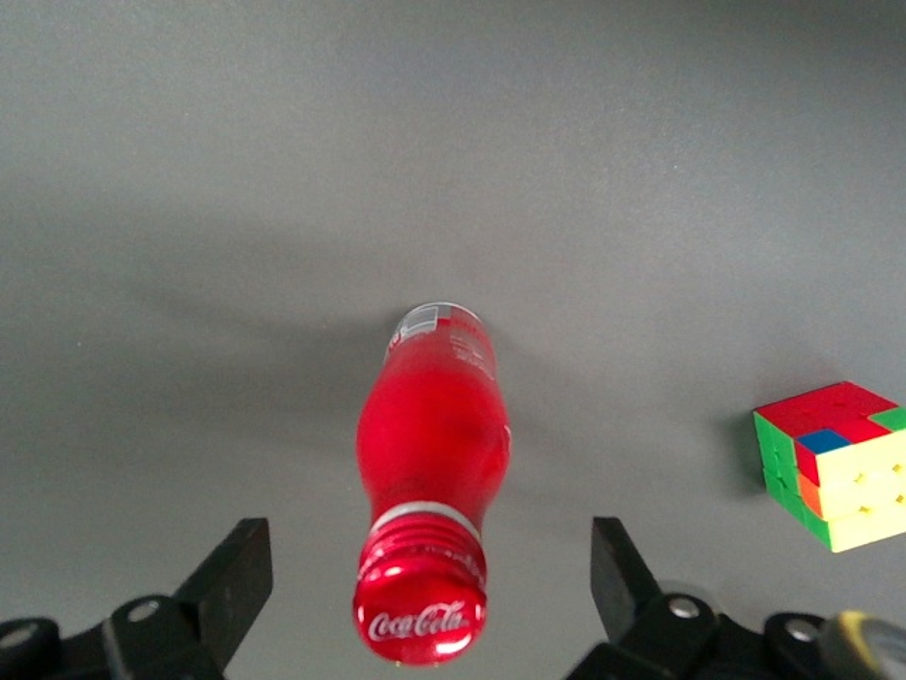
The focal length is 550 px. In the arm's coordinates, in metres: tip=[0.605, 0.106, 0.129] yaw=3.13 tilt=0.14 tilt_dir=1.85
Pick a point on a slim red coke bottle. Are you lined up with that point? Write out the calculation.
Slim red coke bottle: at (429, 483)
Going straight down, the gripper lands at: (425, 528)
Offset right in the picture ≈ 0.003 m
Offset up in the picture ≈ 0.022 m
Picture right, in the arm's axes = (cos(yaw), sin(yaw)) = (cos(3.13), sin(3.13)) = (-1.000, 0.012)
Picture up, in the arm's axes = (-sin(yaw), cos(yaw)) = (-0.012, -1.000)
Move = offset right × picture right + offset up × picture up = 0.003 × (-1.000, 0.012) + 0.022 × (-0.012, -1.000) = (-0.003, -0.022) m
New position = tip + move = (0.605, 0.106) + (-0.003, -0.022) = (0.602, 0.084) m
Distance to move = √((-0.003)² + (-0.022)²) = 0.022 m
Lined up (within 0.02 m)? 0.022 ≥ 0.02, so no
